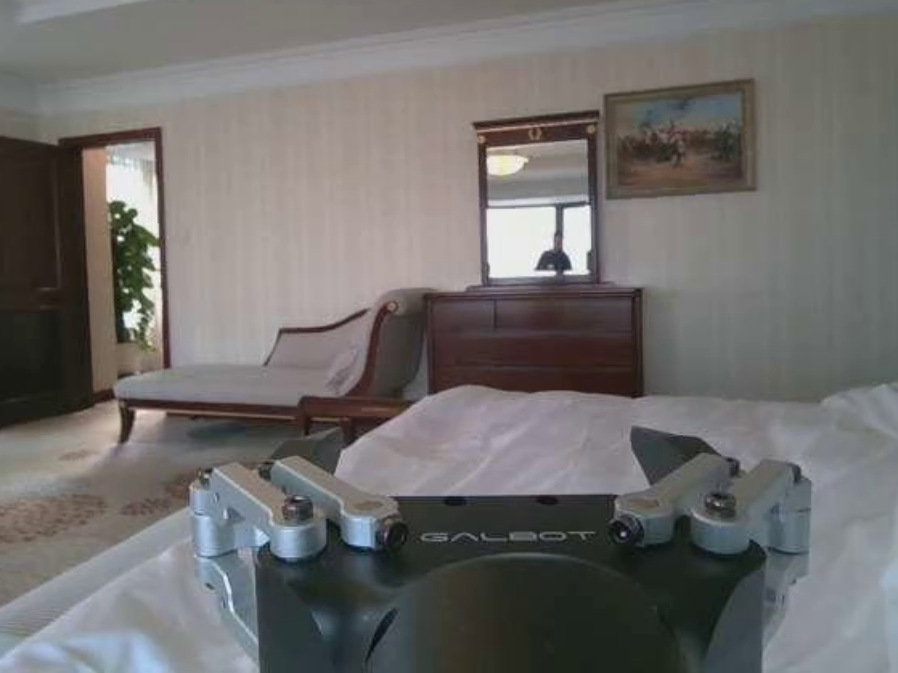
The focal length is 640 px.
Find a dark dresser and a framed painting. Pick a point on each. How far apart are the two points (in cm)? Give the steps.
Dark dresser: at (556, 336), depth ≈ 329.1 cm
Framed painting: at (678, 138), depth ≈ 352.6 cm
Offset across the image ≈ 130.6 cm
Depth offset = 352.6 − 329.1 = 23.5 cm
Straight-line distance = √(offset across the image² + depth offset²) = √(130.6² + 23.5²) = 132.7 cm
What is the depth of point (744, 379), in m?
3.49
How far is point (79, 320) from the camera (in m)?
4.75
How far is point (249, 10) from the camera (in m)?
3.50
